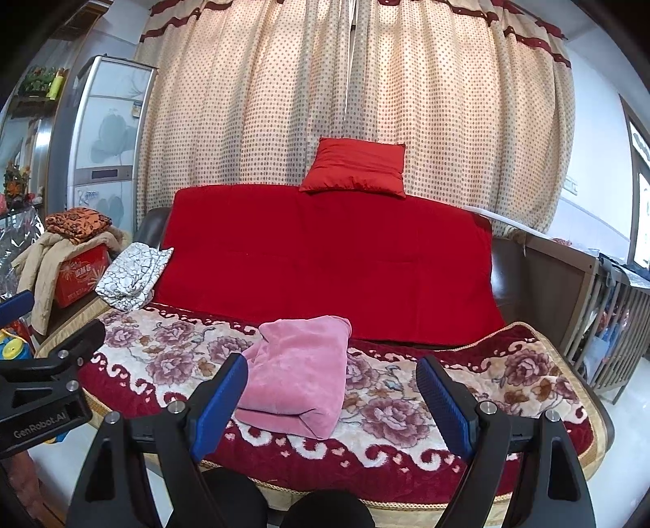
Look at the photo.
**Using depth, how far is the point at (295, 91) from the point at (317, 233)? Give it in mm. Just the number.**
766

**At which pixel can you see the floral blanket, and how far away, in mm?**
(494, 380), 544 mm

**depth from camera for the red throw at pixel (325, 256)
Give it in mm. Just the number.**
850

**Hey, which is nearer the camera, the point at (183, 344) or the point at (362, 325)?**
point at (183, 344)

